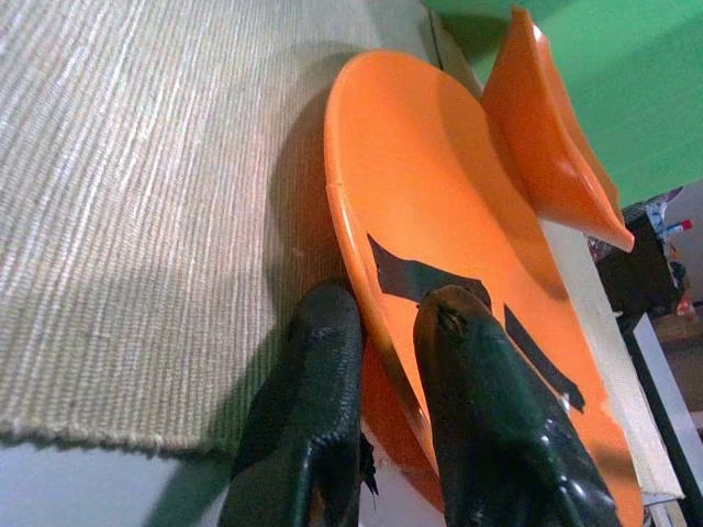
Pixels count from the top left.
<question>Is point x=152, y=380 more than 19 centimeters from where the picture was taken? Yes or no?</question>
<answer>no</answer>
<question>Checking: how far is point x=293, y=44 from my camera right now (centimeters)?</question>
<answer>roughly 16.3 centimeters</answer>
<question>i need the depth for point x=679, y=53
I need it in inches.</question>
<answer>roughly 16.0 inches</answer>
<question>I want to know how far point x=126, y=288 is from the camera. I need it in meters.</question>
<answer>roughly 0.080 meters</answer>
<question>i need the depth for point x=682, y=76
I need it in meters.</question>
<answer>roughly 0.429 meters</answer>
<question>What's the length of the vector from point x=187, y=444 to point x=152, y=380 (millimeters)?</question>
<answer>roughly 13 millimeters</answer>
